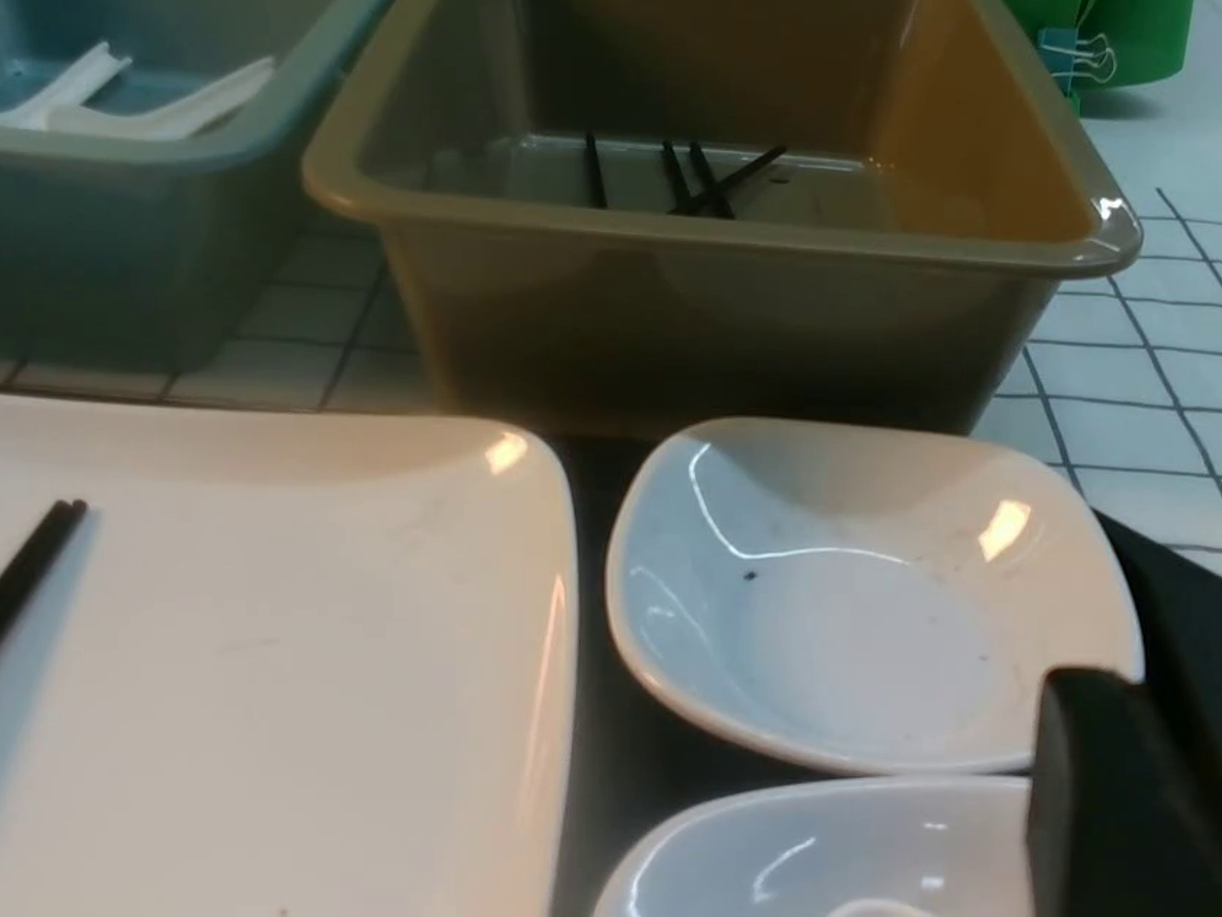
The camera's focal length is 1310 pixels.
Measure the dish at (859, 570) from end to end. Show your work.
Actual size ≈ 13.3 cm
Endpoints: (607, 581), (1136, 623)
Size in the image = sqrt((1136 - 607)^2 + (623 - 581)^2) = 531 px
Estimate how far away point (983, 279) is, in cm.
36.1
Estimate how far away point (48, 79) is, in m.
0.610
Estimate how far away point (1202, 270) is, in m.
0.573
